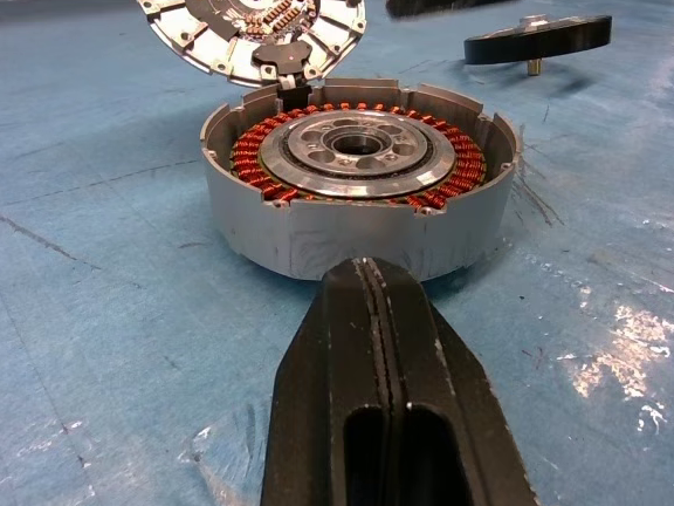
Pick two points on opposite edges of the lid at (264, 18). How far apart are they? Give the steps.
True span ≈ 8.8 cm
Edges: (148, 18), (364, 18)
Apparent span = 364 - 148 = 216 px
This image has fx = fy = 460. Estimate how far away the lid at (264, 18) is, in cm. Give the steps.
Distance = focal length · true span / apparent span = 460 · 8.8 / 216 = 18.7 cm
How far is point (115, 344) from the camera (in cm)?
11.5
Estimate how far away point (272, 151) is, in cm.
14.5
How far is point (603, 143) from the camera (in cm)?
21.4
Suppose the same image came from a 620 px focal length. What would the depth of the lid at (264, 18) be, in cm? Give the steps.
Distance = focal length · true span / apparent span = 620 · 8.8 / 216 = 25.3 cm
